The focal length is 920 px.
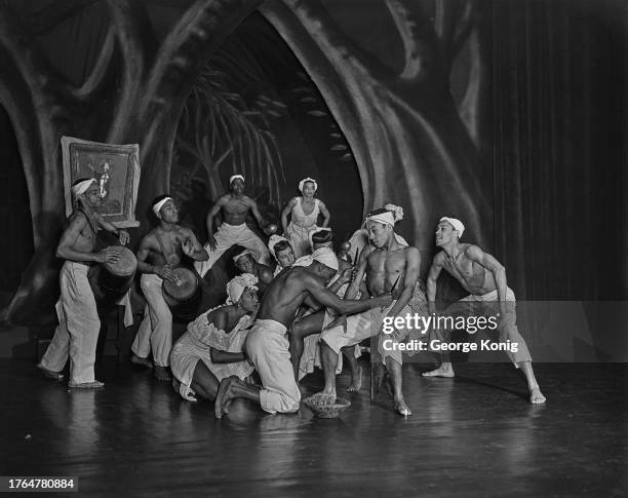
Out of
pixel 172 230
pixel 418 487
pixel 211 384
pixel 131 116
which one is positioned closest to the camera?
pixel 418 487

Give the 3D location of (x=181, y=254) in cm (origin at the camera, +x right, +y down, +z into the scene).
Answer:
(-125, 5, 867)

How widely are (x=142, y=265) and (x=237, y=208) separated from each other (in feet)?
6.23

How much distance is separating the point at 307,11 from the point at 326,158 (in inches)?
63.4

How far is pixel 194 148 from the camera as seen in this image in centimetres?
1023

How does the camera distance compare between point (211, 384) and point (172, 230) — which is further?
point (172, 230)

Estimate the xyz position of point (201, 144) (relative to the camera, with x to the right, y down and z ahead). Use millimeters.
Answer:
(-1251, -1166, 10281)

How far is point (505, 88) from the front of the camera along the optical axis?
9914 mm

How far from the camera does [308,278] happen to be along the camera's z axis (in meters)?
6.21

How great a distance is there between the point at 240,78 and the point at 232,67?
0.50ft

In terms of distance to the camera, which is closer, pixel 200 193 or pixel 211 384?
pixel 211 384

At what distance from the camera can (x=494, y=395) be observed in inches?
271

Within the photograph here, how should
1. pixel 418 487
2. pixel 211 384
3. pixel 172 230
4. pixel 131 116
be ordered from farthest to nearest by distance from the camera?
1. pixel 131 116
2. pixel 172 230
3. pixel 211 384
4. pixel 418 487

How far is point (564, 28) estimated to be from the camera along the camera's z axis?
32.4ft

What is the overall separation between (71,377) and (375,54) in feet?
16.3

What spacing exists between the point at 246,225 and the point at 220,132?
4.44 ft

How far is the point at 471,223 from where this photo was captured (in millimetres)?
10094

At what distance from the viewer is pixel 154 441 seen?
5312 millimetres

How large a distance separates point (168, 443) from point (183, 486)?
93 centimetres

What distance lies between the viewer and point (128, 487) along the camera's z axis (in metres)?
4.35

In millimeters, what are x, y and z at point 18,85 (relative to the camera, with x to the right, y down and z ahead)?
(-3023, -1672, 9461)

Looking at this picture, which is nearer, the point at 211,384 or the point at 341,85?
the point at 211,384

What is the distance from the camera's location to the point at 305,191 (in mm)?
9336
